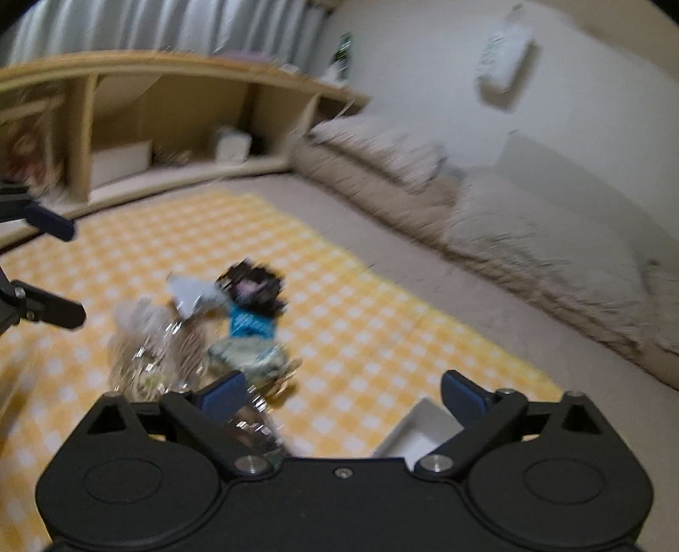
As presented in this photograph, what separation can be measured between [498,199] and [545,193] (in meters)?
0.314

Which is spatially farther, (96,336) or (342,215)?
(342,215)

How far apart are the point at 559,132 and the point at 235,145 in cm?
105.9

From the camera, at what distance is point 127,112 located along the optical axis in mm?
524

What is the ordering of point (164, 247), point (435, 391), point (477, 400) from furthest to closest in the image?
point (164, 247) > point (435, 391) > point (477, 400)

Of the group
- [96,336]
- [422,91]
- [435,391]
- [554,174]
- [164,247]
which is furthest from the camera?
[422,91]

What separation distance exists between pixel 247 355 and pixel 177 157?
2.072 feet

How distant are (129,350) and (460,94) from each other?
3.952 feet

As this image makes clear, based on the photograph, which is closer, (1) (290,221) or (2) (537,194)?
(1) (290,221)

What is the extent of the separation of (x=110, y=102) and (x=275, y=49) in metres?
0.722

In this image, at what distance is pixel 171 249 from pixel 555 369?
28.56 inches

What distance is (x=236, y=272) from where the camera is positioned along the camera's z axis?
409 millimetres

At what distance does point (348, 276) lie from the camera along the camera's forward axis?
1.857 feet

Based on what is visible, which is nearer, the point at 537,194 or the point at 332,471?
the point at 332,471

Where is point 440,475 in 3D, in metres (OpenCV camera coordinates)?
(0.017, 0.034, 0.050)

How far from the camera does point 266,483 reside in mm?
49

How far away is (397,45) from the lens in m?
0.938

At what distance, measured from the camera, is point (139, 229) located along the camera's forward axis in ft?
1.504

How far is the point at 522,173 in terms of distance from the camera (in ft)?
3.070

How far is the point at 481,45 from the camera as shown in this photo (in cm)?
79.4

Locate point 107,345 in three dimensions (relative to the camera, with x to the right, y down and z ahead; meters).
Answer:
(-0.272, 0.057, 0.278)

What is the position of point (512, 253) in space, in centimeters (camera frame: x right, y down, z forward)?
(42.0, -10.6, 72.3)

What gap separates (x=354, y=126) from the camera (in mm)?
857
